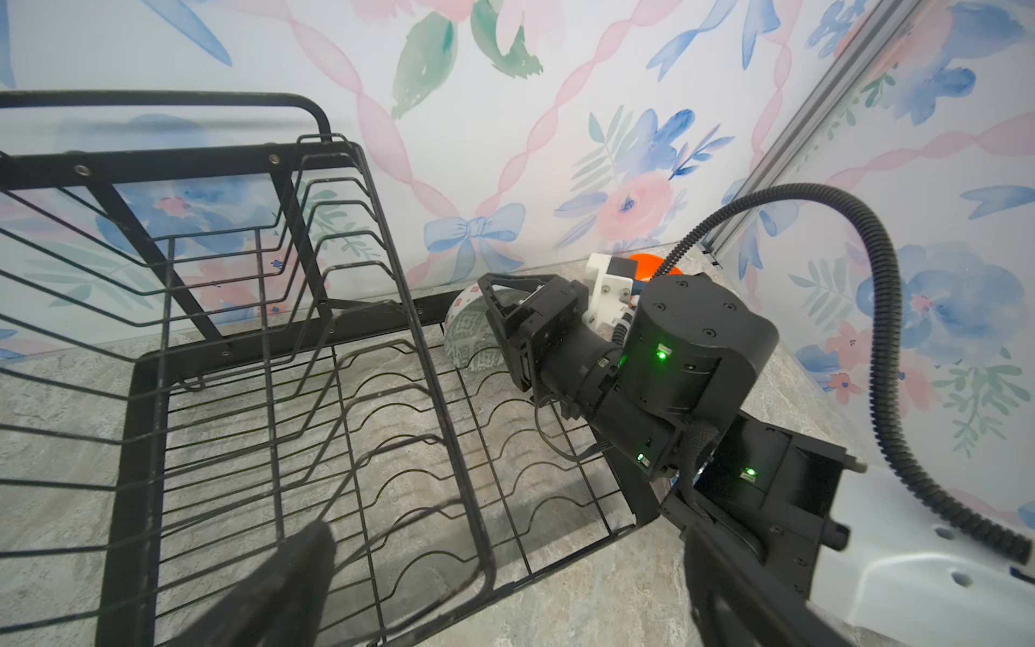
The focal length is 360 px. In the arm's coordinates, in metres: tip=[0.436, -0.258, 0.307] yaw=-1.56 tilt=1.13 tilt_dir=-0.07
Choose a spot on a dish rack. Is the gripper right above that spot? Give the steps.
Dish rack: at (210, 416)
Going straight down, the gripper lands at: (484, 565)
Error right in the picture ≈ -0.243 m
Error up in the picture ≈ 0.140 m
Picture right, in the arm's axes = (cos(yaw), sin(yaw)) = (cos(-1.56), sin(-1.56)) = (0.011, -1.000)
Picture up, in the arm's axes = (-sin(yaw), cos(yaw)) = (1.000, 0.011)
Move = error right × picture right + error up × picture up = -0.243 × (0.011, -1.000) + 0.140 × (1.000, 0.011) = (0.137, 0.245) m
Target = tip + move = (0.436, -0.258) + (0.137, 0.245) = (0.573, -0.013) m
Distance to move = √(0.137² + 0.245²) = 0.281 m
Lined up (within 0.02 m)? 0.281 ≥ 0.02, so no
